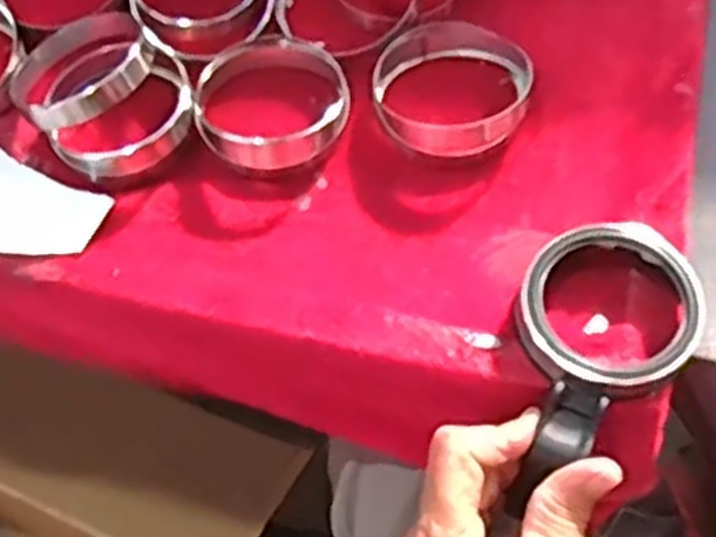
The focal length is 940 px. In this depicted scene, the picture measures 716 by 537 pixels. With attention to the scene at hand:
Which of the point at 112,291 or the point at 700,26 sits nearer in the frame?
the point at 112,291

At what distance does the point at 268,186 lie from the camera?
1.422 ft

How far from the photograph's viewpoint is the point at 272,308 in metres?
0.407

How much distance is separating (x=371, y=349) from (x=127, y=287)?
11.3 centimetres

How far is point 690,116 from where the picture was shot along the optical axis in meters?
0.457

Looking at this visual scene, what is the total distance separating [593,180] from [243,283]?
16.3cm

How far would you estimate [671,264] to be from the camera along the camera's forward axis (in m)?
0.399

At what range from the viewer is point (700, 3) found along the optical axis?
48.1 centimetres

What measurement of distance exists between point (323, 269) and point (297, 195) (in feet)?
0.133

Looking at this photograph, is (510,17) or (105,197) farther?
(510,17)

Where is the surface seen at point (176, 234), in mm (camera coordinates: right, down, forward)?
(-83, -16, 424)

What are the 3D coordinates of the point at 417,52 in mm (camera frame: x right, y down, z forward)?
(28, -104, 462)

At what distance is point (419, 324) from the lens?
406 millimetres

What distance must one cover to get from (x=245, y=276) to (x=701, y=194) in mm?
211

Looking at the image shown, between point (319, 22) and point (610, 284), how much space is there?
0.636 feet

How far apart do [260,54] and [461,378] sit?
17.9 centimetres

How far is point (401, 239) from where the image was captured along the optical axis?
42.5 cm

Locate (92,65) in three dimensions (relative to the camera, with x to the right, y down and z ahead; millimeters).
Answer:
(-126, -97, 440)

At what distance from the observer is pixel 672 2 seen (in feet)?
1.573

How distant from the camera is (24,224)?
0.421 metres
